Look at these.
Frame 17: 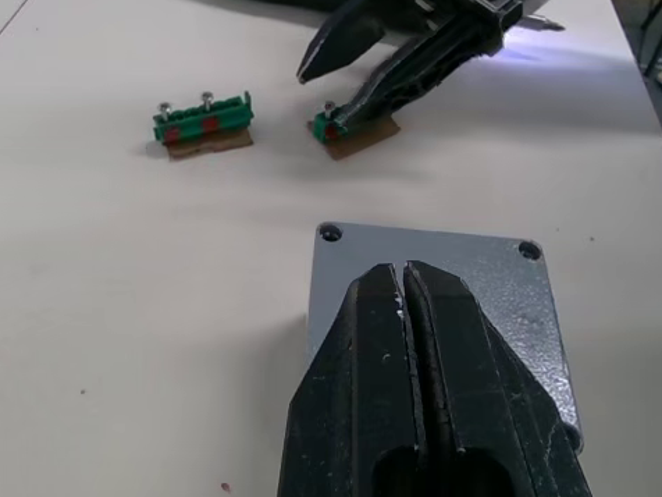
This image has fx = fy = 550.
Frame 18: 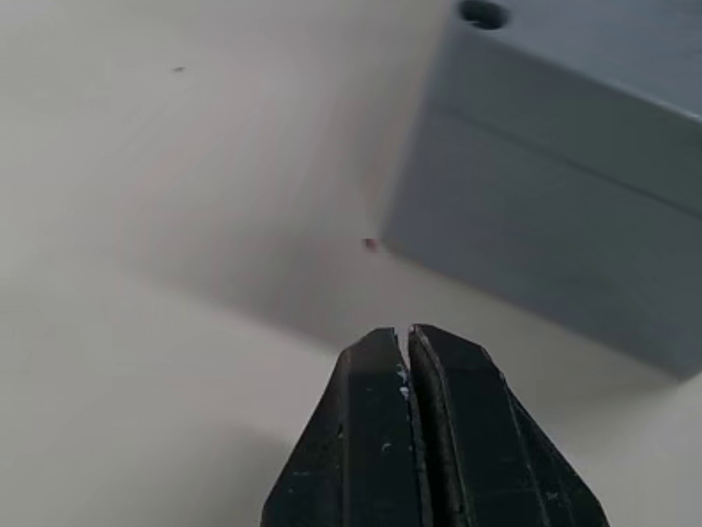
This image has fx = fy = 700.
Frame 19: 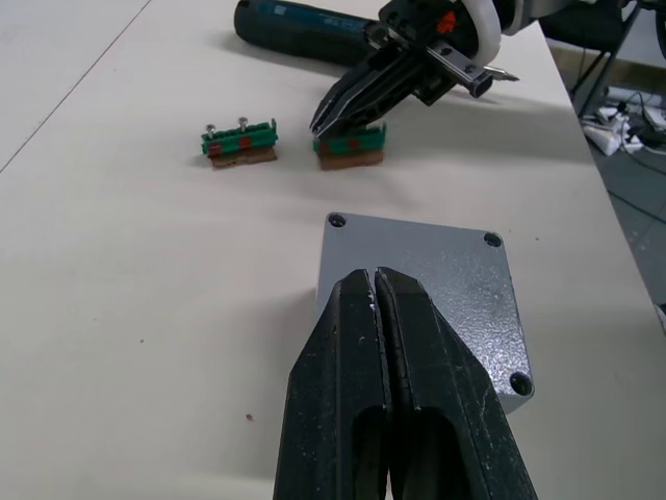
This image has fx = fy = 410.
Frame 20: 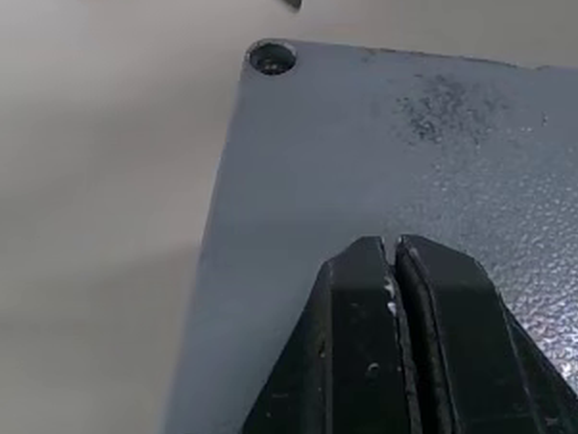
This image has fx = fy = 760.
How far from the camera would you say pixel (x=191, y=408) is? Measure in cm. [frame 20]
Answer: Estimated at 9.1 centimeters.
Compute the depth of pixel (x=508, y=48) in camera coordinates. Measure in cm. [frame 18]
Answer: The camera is 9.7 centimeters from pixel (x=508, y=48).
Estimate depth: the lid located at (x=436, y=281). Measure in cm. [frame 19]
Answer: Depth: 14.9 centimeters.
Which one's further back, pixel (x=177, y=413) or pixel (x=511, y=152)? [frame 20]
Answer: Pixel (x=511, y=152) is farther.
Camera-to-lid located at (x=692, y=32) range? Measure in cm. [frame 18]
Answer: About 10.5 centimeters.
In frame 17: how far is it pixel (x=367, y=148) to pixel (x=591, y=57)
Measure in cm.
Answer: My estimate is 19.0 centimeters.
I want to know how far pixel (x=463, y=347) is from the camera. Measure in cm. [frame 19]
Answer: The camera is 6.8 centimeters from pixel (x=463, y=347).
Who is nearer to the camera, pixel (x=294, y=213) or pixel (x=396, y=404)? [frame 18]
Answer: Pixel (x=396, y=404), by the look of it.
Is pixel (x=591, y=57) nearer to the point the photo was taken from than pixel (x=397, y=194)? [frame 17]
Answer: No
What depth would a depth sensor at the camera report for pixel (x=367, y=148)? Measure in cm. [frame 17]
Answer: Maybe 27.9 centimeters.
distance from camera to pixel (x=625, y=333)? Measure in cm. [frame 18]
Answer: About 13.5 centimeters.
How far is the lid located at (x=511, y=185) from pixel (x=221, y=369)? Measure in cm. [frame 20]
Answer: Straight line: 5.0 centimeters.
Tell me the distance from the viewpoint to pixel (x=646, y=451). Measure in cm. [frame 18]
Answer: 12.8 centimeters or so.
